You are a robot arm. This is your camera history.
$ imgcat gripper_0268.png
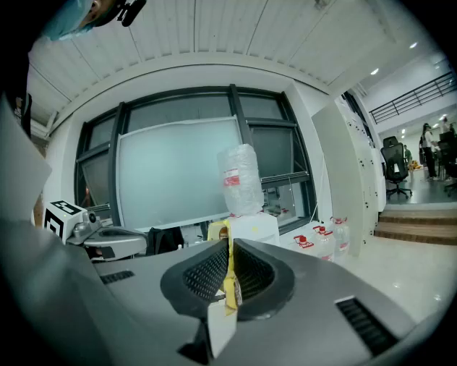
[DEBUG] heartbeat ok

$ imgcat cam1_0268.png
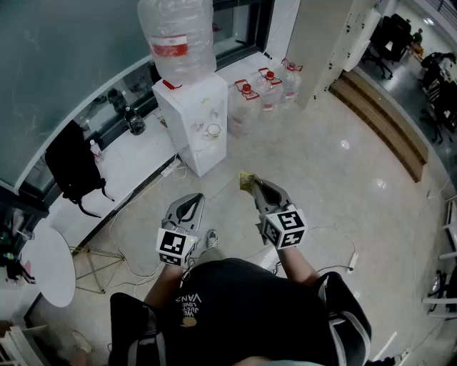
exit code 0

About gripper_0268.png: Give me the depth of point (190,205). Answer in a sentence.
It's 120.1 cm away.
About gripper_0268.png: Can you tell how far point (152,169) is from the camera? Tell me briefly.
Depth: 115.6 cm.
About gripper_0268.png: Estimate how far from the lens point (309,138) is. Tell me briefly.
Looks like 135.5 cm.
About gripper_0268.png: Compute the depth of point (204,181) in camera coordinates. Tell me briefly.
125.1 cm, roughly.
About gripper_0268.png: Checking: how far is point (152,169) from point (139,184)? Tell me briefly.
24.2 cm
